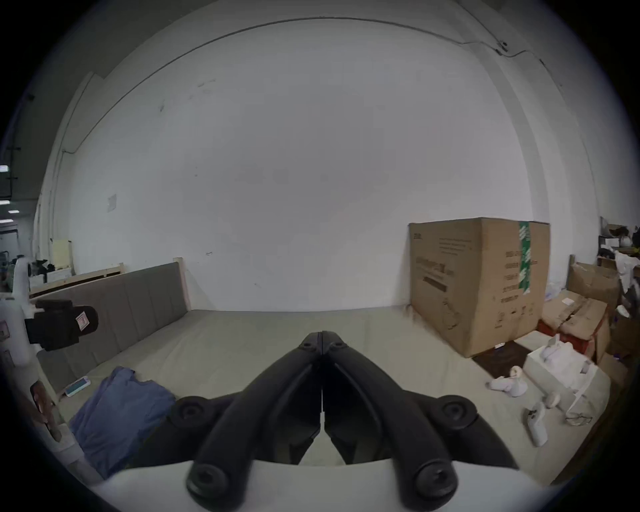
The actual distance between the spot at pixel (435, 389) and the spot at pixel (362, 335) is close to 41.7 cm.
The camera sees the spot at pixel (362, 335) at a depth of 77.9 cm.
From the lens, the spot at pixel (468, 274) is about 52.3 cm away.
The spot at pixel (218, 230) has a depth from the camera of 108.8 cm.
